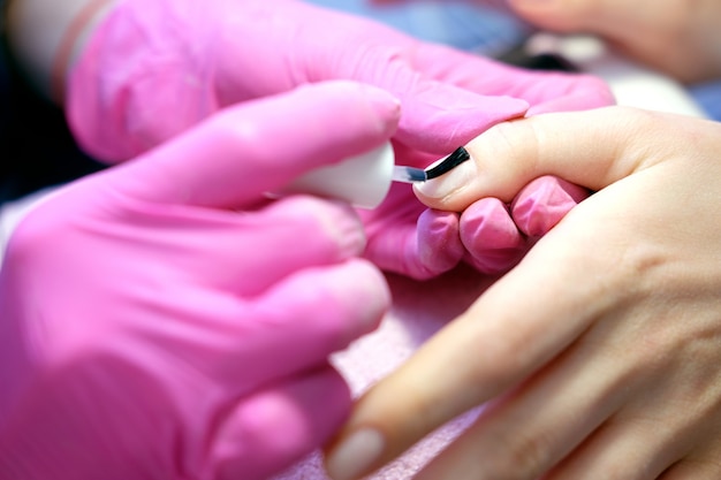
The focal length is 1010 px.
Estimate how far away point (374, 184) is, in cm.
24.3
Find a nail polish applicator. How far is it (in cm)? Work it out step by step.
Position in the image: (367, 177)
Edge pixels: (280, 191), (469, 157)
Size in pixels = √((469 − 280)² + (191 − 157)²) = 192 px
Physical size ≈ 4.6 cm
Distance = focal length × physical size / size in pixels = 1010 × 4.6 / 192 = 24.2 cm
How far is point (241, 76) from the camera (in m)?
0.336
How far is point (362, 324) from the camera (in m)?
0.233
